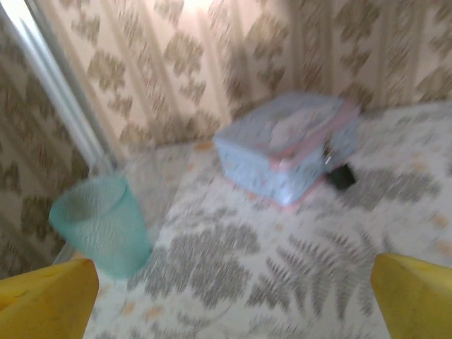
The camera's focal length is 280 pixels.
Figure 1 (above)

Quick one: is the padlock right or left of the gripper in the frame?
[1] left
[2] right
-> 2
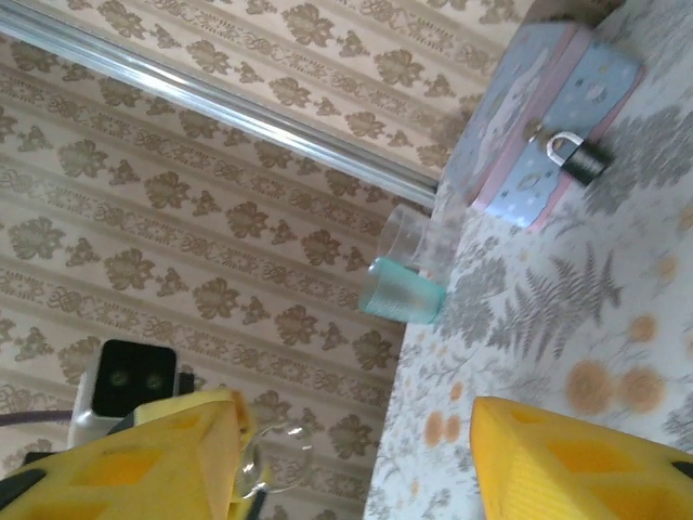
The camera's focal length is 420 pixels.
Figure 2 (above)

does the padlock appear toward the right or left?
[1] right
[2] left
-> 1
